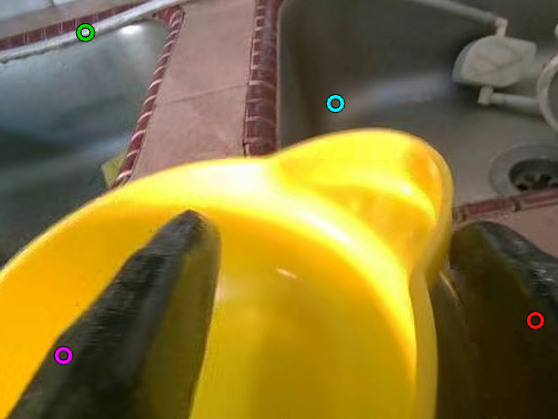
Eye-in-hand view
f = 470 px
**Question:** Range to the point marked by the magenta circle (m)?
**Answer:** 0.062

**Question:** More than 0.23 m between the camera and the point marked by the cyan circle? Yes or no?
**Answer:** yes

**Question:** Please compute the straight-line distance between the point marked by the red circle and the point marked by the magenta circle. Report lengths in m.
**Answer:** 0.067

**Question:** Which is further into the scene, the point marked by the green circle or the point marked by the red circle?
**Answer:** point marked by the green circle

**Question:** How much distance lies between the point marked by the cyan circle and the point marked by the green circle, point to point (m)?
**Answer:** 0.247

